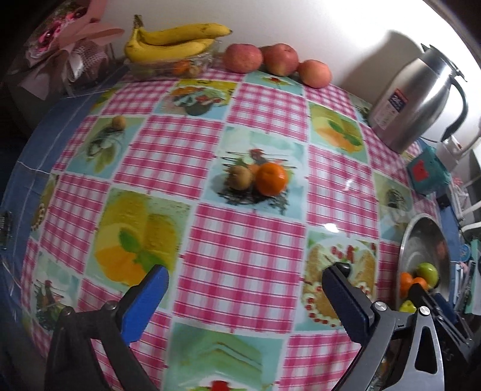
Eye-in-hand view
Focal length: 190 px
Prompt: Could you tell me the width of the brownish fruit at pixel column 239, row 177 (m)?
Response: About 0.026 meters

Prompt: How far away from the viewer does the orange at pixel column 271, row 179 sit (m)?
Response: About 0.185 meters

